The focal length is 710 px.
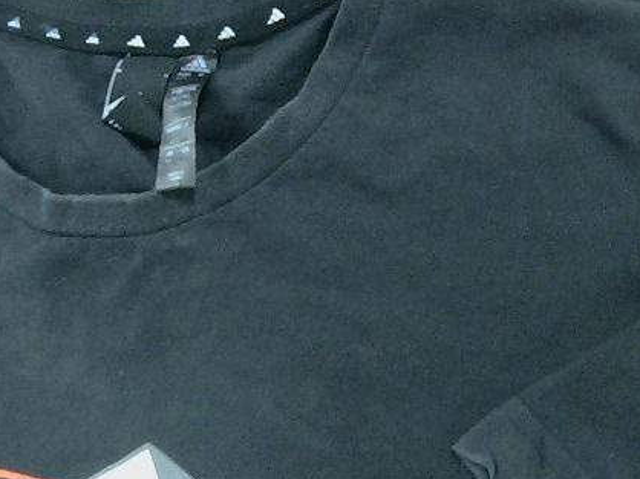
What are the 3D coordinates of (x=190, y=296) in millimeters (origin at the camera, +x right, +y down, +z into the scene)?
(-46, 20, 251)

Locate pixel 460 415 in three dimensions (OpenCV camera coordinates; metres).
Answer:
(0.044, 0.056, 0.228)

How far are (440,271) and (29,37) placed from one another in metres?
0.195

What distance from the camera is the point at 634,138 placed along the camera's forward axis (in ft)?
0.775

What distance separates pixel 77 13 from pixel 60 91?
0.111 feet

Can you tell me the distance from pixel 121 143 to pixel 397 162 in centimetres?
10.6

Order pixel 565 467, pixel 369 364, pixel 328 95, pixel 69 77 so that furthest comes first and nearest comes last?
pixel 69 77 > pixel 328 95 > pixel 369 364 > pixel 565 467

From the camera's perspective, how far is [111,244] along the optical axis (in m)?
0.258

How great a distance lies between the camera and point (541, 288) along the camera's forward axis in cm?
23.2

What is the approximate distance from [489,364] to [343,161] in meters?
0.084

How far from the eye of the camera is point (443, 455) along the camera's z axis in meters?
0.227

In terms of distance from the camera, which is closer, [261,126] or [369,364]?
[369,364]

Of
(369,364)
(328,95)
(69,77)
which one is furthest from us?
(69,77)

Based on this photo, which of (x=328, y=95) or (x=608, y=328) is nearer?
(x=608, y=328)

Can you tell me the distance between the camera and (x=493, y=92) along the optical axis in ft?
0.815

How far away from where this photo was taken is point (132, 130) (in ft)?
0.872

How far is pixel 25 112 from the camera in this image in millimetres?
283

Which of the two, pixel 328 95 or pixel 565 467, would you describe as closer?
pixel 565 467

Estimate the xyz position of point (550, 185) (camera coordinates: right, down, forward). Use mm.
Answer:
(75, -18, 238)

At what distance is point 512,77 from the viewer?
248 mm

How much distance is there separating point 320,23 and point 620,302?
141 millimetres

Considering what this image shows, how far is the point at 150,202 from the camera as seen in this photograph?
0.830ft

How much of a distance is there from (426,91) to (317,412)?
4.63 inches
